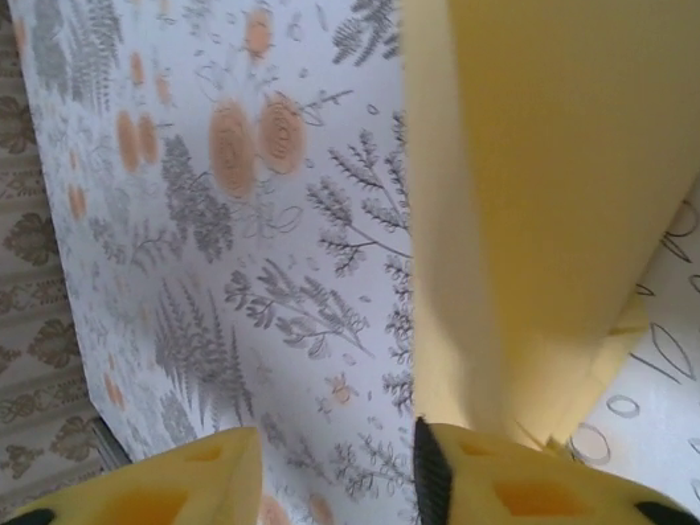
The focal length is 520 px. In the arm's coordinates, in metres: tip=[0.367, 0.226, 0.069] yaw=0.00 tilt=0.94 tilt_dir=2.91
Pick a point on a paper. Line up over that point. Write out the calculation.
Paper: pixel (602, 64)
Spot straight below the gripper: (517, 362)
Gap right in the picture ≈ 0.013 m
Gap up in the picture ≈ 0.067 m
Picture right, in the arm's axes = (cos(yaw), sin(yaw)) = (cos(0.00), sin(0.00)) = (1.000, 0.000)
Picture up, in the arm's axes = (-sin(yaw), cos(yaw)) = (0.000, 1.000)
Move = gap right * picture right + gap up * picture up = 0.013 * (1.000, 0.000) + 0.067 * (0.000, 1.000) = (0.013, 0.067) m
Target = tip + move = (0.367, 0.226) + (0.013, 0.067) = (0.380, 0.293) m
Length of the move = sqrt(0.013^2 + 0.067^2) = 0.068 m
Lined up already (within 0.02 m)? 0.068 >= 0.02, so no
